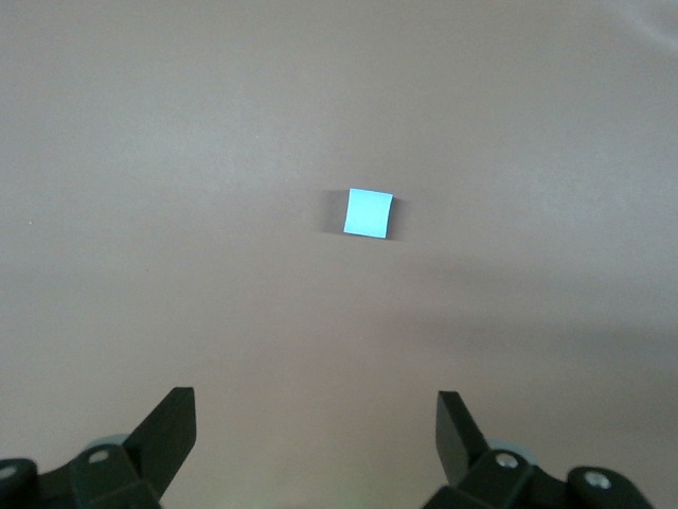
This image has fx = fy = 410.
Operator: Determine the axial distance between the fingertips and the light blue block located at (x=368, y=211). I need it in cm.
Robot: It's 41.6 cm.
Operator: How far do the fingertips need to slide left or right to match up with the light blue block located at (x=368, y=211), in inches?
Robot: 1.8 in to the right to line up with the light blue block located at (x=368, y=211).
